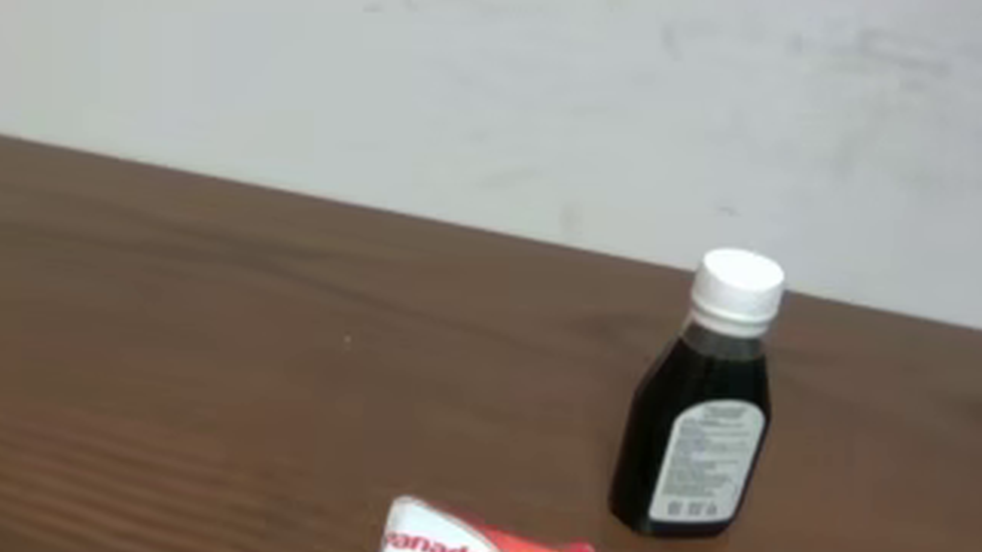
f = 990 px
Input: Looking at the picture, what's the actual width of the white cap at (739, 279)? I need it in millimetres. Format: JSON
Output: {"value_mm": 28}
